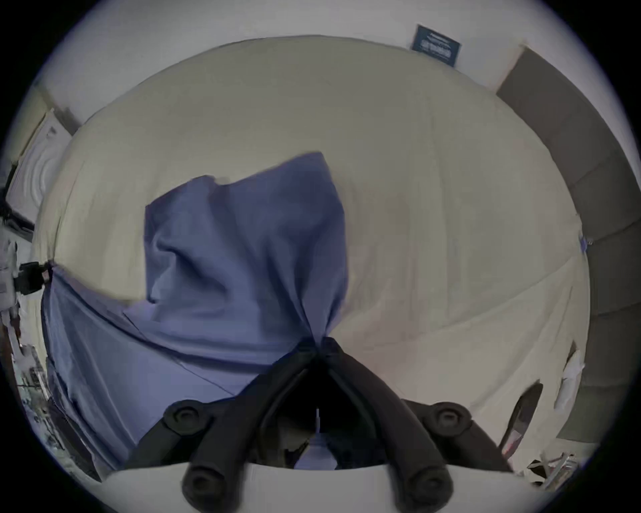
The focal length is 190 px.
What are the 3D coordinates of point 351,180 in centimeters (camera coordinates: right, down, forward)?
(2.6, -6.3, 14.9)

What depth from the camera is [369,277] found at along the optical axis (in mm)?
133

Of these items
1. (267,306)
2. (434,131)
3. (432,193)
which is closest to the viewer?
(267,306)

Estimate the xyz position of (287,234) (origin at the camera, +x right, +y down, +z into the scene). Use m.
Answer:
(-0.023, -0.015, 0.130)

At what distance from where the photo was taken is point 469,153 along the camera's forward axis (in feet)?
0.557

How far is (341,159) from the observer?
6.05 inches

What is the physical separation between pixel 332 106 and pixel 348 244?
16.9 cm

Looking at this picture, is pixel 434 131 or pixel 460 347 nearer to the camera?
pixel 460 347

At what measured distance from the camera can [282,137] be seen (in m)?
0.158

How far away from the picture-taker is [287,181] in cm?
13.7

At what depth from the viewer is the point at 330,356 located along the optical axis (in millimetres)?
83

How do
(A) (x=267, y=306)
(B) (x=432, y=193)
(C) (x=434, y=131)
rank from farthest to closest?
(C) (x=434, y=131) → (B) (x=432, y=193) → (A) (x=267, y=306)

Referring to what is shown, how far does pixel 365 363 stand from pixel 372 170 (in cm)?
15.7

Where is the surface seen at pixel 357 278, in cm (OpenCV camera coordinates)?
(2.6, 1.5, 13.2)

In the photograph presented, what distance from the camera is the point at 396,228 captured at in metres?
0.141

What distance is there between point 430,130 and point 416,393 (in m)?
0.277

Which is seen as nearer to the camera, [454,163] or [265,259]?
[265,259]

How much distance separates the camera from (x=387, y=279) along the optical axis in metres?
0.133

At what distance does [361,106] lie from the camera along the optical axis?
0.177m

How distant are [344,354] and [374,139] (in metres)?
0.188

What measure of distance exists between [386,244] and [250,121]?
189mm

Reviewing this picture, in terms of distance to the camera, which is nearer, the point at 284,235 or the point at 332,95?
the point at 284,235

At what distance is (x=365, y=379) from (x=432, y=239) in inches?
4.92
